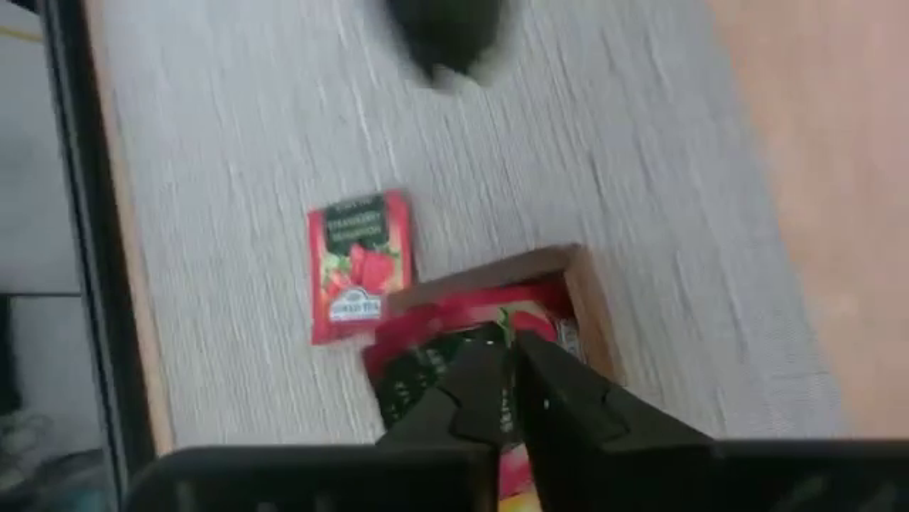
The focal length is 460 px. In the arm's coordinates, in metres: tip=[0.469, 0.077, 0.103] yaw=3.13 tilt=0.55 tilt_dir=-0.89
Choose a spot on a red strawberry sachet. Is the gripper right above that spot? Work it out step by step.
Red strawberry sachet: at (361, 260)
Going straight down, the gripper lands at: (568, 317)
Gap right in the picture ≈ -0.106 m
Gap up in the picture ≈ 0.028 m
Picture right, in the arm's axes = (cos(yaw), sin(yaw)) = (cos(3.13), sin(3.13)) = (-1.000, 0.012)
Picture up, in the arm's axes = (-sin(yaw), cos(yaw)) = (-0.012, -1.000)
Move = gap right × picture right + gap up × picture up = -0.106 × (-1.000, 0.012) + 0.028 × (-0.012, -1.000) = (0.106, -0.029) m
Goal = tip + move = (0.469, 0.077) + (0.106, -0.029) = (0.575, 0.048) m
Length of the move = √(0.106² + (-0.029)²) = 0.110 m
Lined up (within 0.02 m)? 0.110 ≥ 0.02, so no
